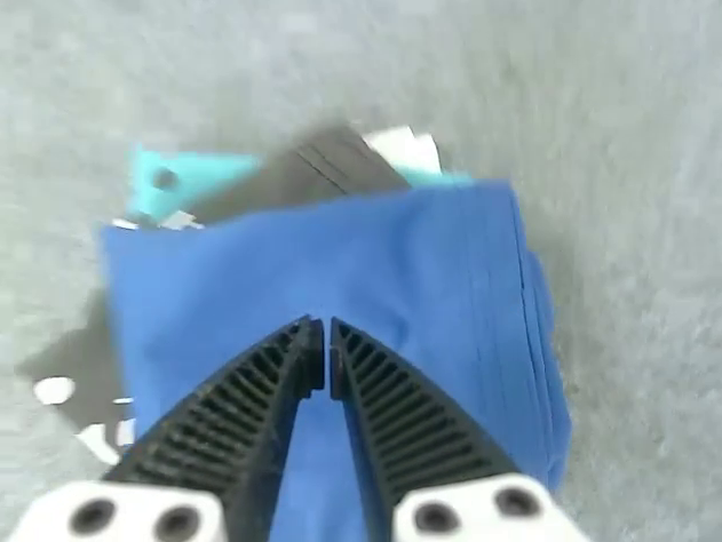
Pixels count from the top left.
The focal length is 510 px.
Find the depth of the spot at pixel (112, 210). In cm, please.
27.3

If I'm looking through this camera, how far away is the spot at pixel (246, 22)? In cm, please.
28.2

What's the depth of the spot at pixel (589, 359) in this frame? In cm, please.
27.3

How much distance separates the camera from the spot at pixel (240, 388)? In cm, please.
10.7

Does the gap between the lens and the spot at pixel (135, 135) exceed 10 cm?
yes

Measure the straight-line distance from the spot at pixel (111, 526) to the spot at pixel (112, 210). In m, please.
0.232

